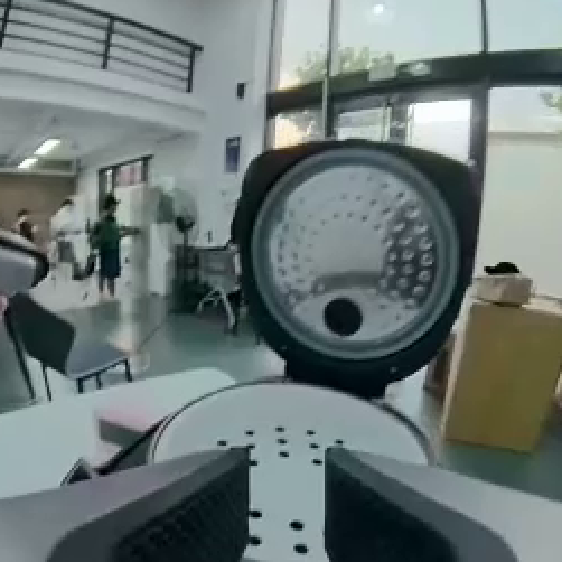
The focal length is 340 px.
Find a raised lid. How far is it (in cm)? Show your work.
Position in the image: (357, 260)
Edges: (232, 232), (467, 291)
Apparent span = sqrt((467 - 232)^2 + (291 - 232)^2) = 242 px
Real span ≈ 27.7 cm
Depth = focal length * real span / apparent span = 340 * 27.7 / 242 = 38.9 cm
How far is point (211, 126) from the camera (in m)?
4.351
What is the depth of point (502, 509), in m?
0.049
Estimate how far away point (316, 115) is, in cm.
360.5
